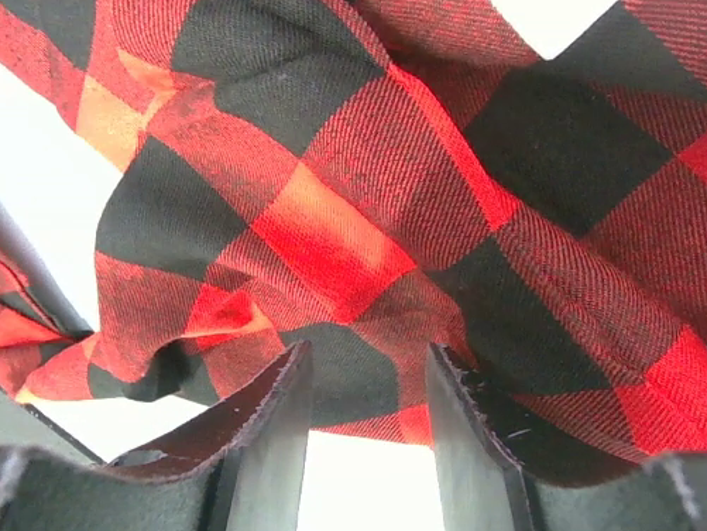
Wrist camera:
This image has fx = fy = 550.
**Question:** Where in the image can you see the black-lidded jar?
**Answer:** Not visible

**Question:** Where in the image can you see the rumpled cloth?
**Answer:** (381, 202)

